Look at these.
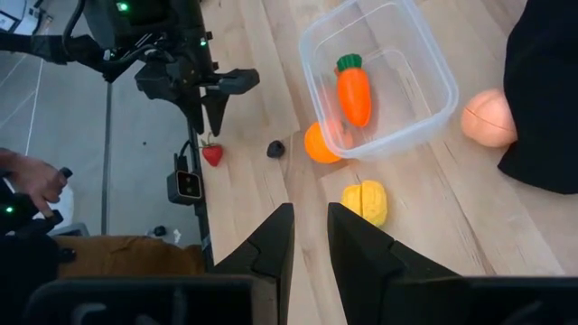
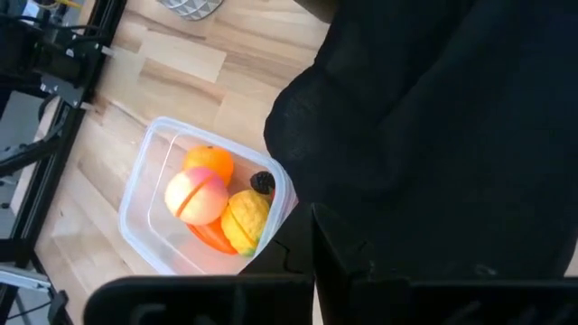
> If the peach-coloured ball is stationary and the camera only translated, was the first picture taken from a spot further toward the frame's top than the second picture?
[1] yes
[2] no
2
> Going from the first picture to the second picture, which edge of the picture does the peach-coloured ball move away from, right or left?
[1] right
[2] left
1
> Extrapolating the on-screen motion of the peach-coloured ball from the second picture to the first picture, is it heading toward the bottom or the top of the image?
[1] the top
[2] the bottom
1
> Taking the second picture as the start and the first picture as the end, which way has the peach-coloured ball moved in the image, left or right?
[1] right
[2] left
1
